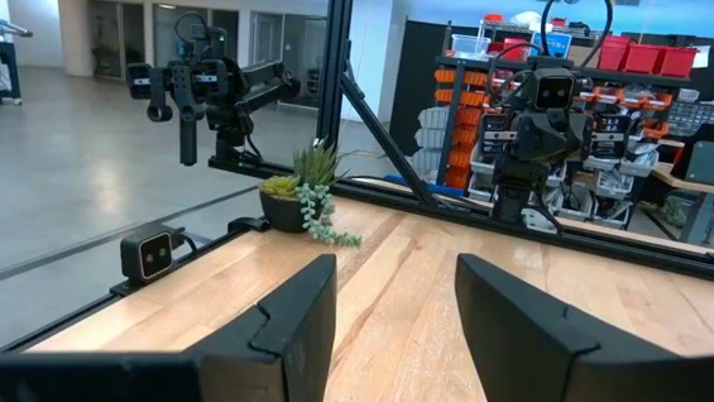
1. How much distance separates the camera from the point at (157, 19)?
around 5.008 meters
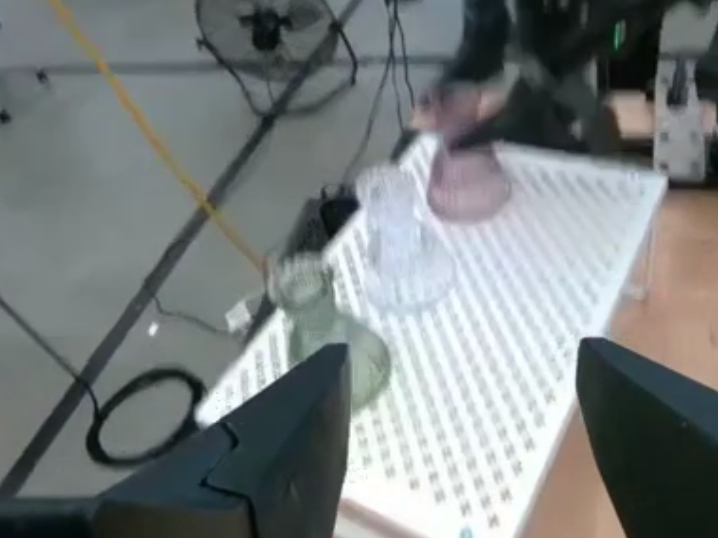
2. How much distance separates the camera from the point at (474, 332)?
around 0.401 meters
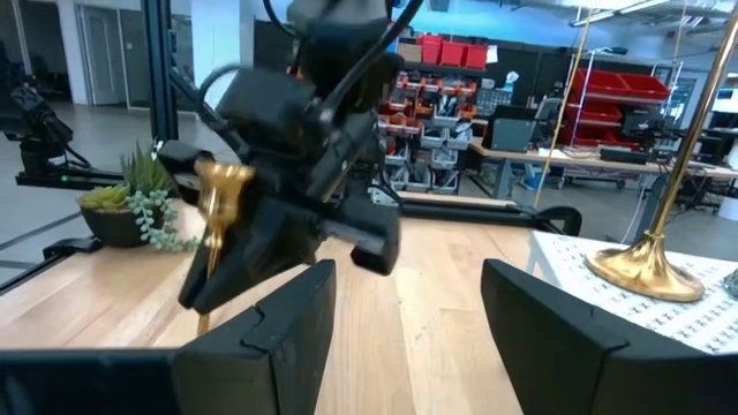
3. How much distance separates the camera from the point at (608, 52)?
around 4.687 meters
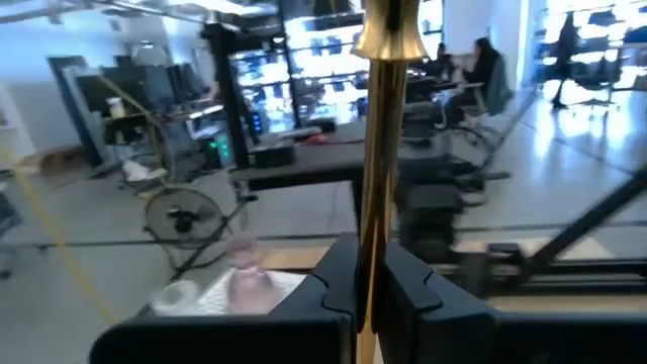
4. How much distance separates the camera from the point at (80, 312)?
around 2.007 meters
